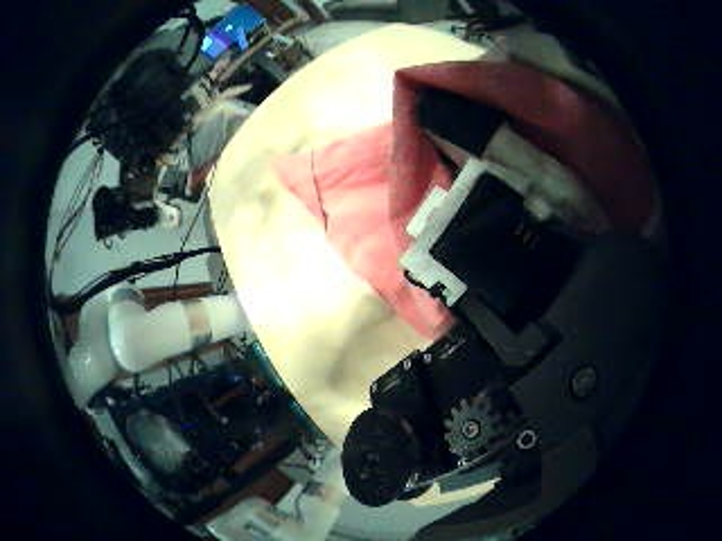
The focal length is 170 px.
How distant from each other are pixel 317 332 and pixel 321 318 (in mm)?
25

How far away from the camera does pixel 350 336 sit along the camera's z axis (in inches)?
8.90

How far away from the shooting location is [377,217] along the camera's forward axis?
0.201 metres

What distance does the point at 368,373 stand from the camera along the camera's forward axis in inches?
8.57

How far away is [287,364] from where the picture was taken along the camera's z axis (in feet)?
0.890

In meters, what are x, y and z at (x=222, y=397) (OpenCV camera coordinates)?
(-0.613, 0.609, 0.515)

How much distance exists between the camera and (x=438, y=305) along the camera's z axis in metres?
0.174

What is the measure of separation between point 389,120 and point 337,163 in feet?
0.331

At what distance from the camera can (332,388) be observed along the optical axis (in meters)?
0.240

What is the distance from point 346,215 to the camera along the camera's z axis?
0.712 feet

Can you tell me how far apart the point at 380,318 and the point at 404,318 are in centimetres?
3.4

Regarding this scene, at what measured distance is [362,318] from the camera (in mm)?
220

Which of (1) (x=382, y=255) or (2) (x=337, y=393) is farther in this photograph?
(2) (x=337, y=393)

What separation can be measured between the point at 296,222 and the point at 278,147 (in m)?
0.172

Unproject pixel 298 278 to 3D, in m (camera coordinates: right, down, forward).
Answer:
(-0.086, 0.019, 0.253)

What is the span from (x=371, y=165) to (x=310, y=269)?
16.7 cm

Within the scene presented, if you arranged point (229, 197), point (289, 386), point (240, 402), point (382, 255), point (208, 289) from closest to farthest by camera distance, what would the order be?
point (382, 255) < point (289, 386) < point (229, 197) < point (240, 402) < point (208, 289)

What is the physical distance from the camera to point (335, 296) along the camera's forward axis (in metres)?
0.232

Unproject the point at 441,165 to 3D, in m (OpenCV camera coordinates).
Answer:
(0.098, -0.115, 0.164)

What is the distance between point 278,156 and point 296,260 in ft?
0.672

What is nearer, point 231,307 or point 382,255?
point 382,255

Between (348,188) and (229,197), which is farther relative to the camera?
(229,197)

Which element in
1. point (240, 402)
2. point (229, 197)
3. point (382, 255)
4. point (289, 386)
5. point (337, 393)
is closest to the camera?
point (382, 255)
